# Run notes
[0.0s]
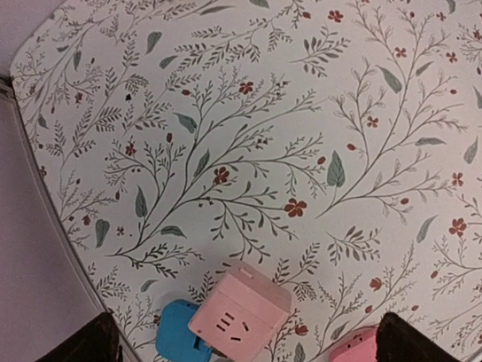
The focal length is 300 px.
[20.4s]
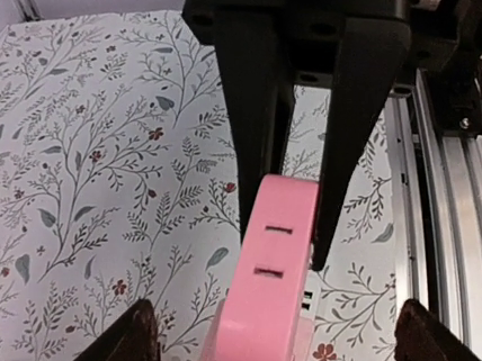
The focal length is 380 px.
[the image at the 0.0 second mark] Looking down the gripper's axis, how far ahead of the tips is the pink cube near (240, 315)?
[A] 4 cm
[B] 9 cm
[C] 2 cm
B
